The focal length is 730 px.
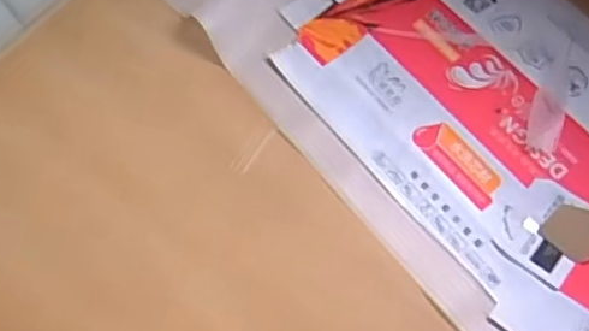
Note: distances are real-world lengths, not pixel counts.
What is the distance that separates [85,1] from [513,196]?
113.1cm

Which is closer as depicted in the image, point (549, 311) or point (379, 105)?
point (549, 311)

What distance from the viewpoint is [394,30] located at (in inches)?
69.27

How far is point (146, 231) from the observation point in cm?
162.5

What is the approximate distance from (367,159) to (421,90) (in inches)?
8.23

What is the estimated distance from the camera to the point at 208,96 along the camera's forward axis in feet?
5.80

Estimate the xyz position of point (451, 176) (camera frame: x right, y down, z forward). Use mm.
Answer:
(351, 24, 1615)

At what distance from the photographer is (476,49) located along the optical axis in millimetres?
1712

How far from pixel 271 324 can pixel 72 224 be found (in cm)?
49.7

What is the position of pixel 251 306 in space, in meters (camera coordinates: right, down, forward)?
(-0.090, 0.298, 1.546)

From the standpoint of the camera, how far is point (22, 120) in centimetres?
169.8

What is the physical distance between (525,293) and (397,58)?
621 millimetres

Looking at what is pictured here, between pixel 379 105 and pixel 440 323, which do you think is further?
pixel 379 105

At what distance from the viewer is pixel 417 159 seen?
5.398 feet

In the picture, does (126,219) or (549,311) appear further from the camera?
(126,219)

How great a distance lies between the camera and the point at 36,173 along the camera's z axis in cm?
166.3

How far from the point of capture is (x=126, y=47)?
5.835 feet

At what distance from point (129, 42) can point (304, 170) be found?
0.54 metres

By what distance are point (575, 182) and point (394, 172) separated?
0.39 metres

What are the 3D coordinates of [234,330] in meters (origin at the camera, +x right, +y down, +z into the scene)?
(-0.124, 0.344, 1.528)

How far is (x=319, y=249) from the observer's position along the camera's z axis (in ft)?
5.25
